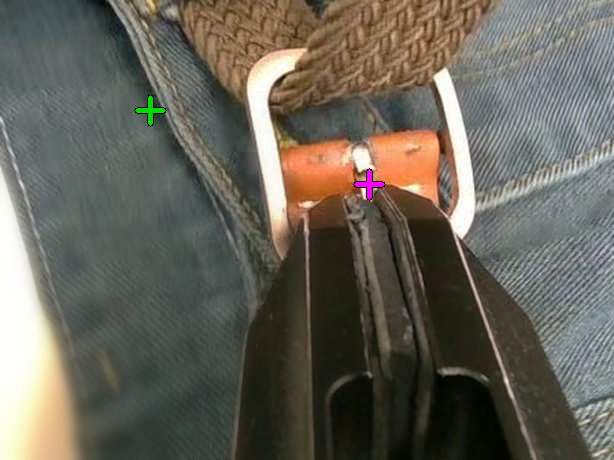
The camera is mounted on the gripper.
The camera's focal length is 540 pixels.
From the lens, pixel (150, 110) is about 120 mm away.
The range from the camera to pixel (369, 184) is 100 mm.
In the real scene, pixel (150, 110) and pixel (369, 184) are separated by 54 mm, point to point.
